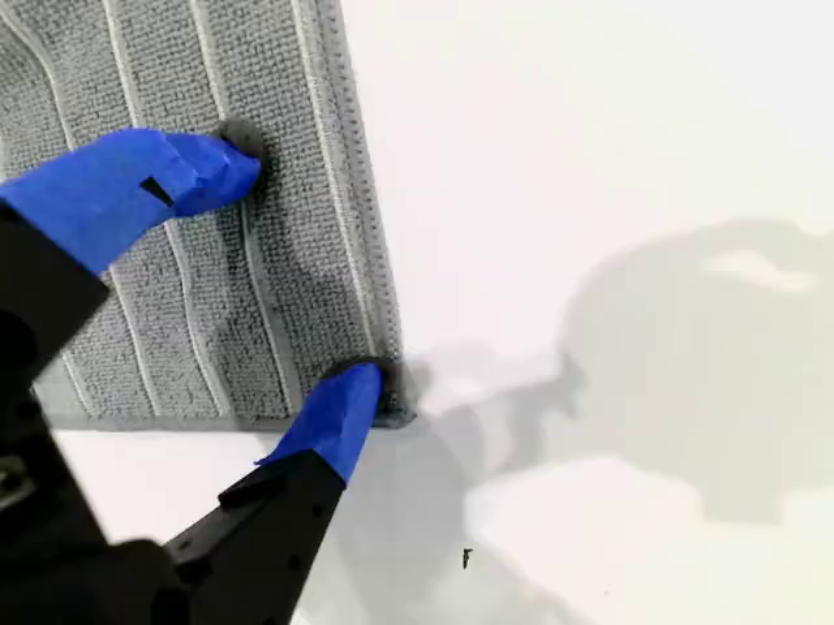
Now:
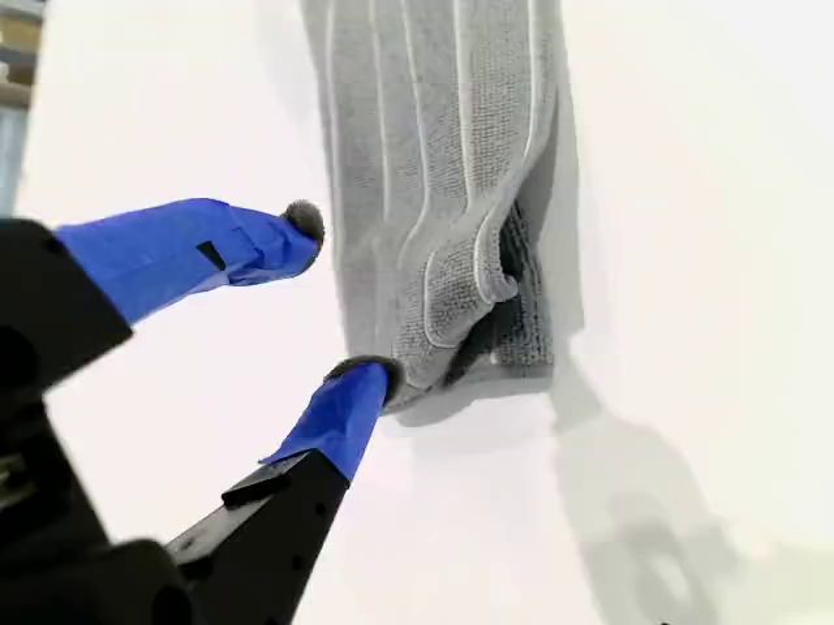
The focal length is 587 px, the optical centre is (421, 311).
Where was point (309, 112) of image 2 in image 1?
out of view
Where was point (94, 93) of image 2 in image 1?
out of view
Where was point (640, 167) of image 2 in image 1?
out of view
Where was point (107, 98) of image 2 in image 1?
out of view
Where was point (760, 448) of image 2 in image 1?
[611, 306]
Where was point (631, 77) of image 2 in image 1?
out of view
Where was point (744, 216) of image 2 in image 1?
out of view
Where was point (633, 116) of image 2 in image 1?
out of view
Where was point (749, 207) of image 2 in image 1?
out of view
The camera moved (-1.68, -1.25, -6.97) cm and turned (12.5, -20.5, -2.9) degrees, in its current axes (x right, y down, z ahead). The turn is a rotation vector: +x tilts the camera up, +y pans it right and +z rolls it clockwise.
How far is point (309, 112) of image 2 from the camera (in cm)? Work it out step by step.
Same point in image 1: out of view, so can't triangulate
Depth ≈ 29.7 cm
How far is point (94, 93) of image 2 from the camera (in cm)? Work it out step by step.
Same point in image 1: out of view, so can't triangulate
Depth ≈ 49.2 cm
